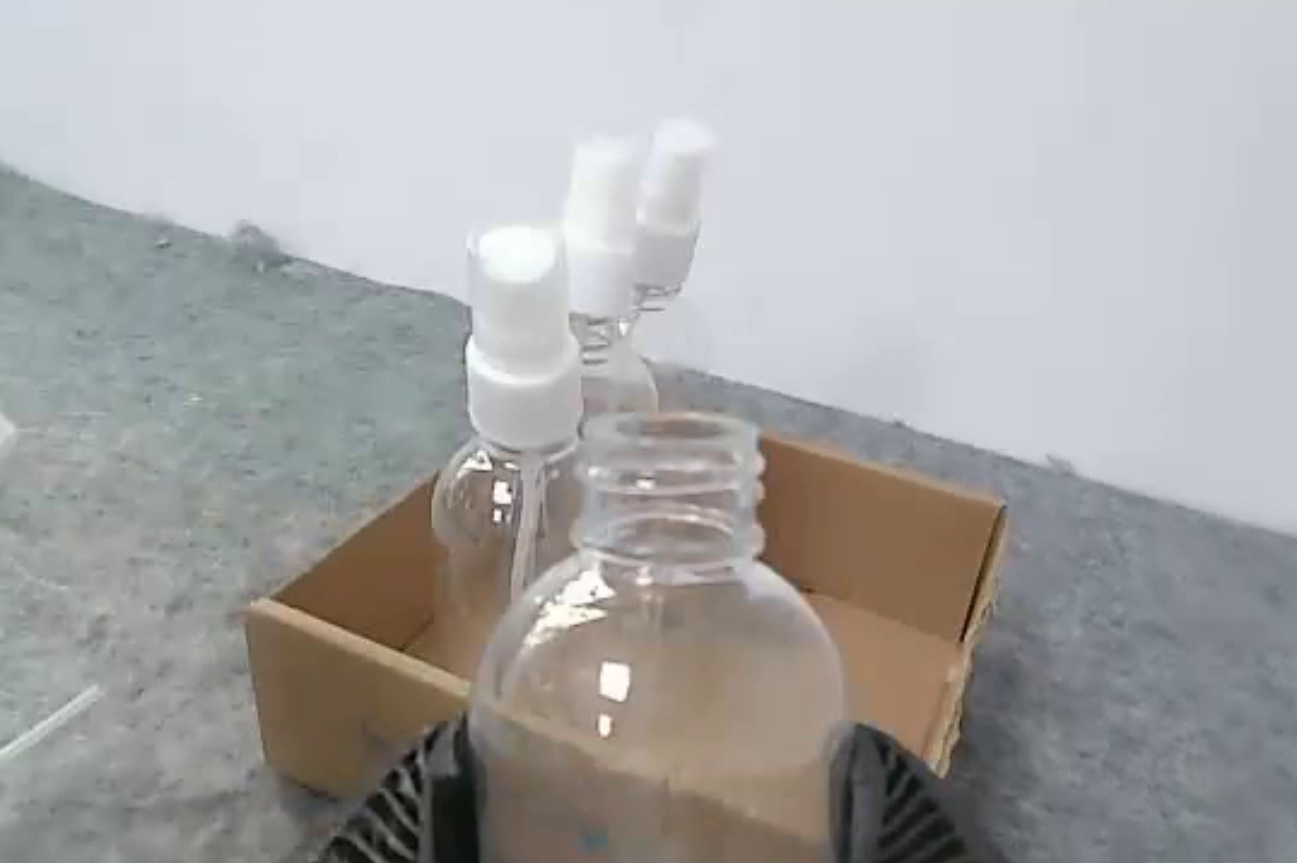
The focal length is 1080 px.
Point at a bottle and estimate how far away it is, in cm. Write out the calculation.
Position in the image: (661, 685)
Edge pixels: (478, 760), (828, 760)
Size in the image = 828 - 478 = 350 px
Physical size ≈ 3.8 cm
Depth = focal length * physical size / size in the image = 1080 * 3.8 / 350 = 11.7 cm
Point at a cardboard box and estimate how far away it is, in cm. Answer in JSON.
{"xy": [890, 553], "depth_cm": 34.8}
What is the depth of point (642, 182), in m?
0.28
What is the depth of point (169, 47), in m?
0.53
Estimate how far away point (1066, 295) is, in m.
0.43
